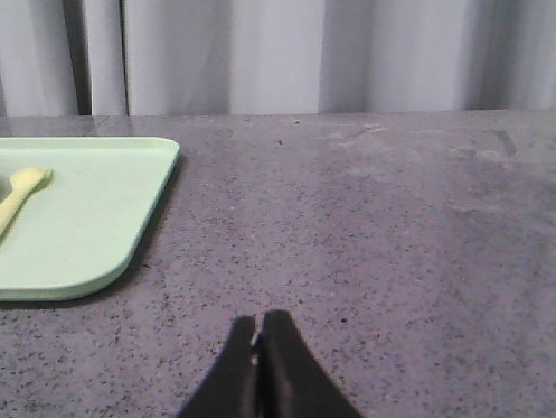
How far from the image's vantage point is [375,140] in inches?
22.04

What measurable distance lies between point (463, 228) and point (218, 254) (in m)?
0.167

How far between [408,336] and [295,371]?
19.6cm

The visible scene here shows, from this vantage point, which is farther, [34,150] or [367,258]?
[34,150]

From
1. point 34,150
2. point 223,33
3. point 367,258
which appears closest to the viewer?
point 367,258

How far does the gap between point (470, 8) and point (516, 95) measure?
0.403 ft

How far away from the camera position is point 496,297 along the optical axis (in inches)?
11.88

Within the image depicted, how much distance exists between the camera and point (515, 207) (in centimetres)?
40.9

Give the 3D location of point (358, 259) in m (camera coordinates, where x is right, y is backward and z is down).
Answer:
(0.049, -0.340, 0.031)

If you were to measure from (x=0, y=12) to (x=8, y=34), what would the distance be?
2.3cm

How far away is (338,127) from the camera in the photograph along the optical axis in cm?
60.8

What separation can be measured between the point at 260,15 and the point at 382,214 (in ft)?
1.072

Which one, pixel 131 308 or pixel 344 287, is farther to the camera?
pixel 344 287

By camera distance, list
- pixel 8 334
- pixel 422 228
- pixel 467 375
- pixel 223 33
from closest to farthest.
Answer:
pixel 467 375 < pixel 8 334 < pixel 422 228 < pixel 223 33

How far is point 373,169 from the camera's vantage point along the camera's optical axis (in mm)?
485

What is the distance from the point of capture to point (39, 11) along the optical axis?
611mm

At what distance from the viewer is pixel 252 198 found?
16.76 inches

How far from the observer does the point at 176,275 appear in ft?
1.055

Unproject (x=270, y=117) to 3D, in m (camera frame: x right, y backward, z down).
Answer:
(-0.009, -0.651, -0.109)

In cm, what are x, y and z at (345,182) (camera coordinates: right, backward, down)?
(5.5, -45.7, -2.2)

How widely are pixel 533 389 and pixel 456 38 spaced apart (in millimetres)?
484

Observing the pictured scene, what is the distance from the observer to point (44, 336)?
0.270 metres

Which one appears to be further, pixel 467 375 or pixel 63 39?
pixel 63 39
